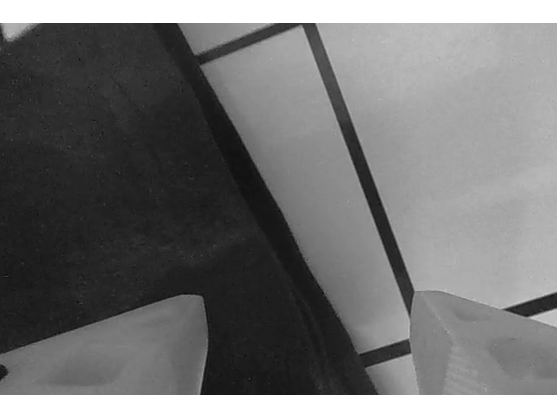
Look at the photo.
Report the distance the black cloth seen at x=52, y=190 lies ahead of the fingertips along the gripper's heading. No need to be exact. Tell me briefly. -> 6 centimeters more.
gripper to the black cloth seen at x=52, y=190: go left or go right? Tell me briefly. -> Left, judging by the image.
